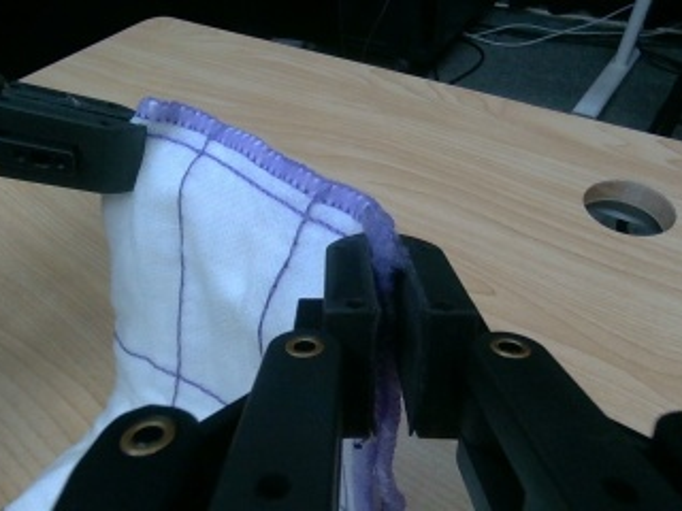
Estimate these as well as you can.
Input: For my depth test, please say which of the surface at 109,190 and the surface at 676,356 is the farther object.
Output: surface at 676,356
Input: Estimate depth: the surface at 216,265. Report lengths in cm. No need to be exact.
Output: 13
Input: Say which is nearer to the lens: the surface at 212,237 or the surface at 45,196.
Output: surface at 212,237
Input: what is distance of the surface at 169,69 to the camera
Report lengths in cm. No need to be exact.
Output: 45
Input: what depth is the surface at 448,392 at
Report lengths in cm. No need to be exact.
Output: 8
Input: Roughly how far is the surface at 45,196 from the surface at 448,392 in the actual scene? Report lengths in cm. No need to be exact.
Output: 35
